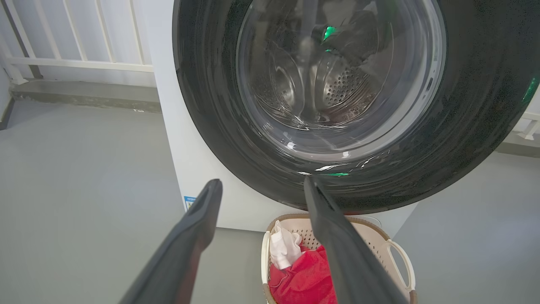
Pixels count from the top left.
[request] Can you tell if the perforated steel drum at (338, 85) is closer to the camera than pixel (81, 178)? Answer yes or no.
[reply] Yes.
[request] Compared with pixel (398, 31), is pixel (107, 126) closer to the camera? Answer yes or no.
[reply] No.
[request] what depth is pixel (452, 232) at
Use inches. Just the number.
[reply] 24.7
[request] distance from camera to pixel (485, 69) in inches? Just the number.
[reply] 10.5
[request] Which object, pixel (438, 271) or pixel (460, 19), has more distance to the camera?
[reply] pixel (438, 271)
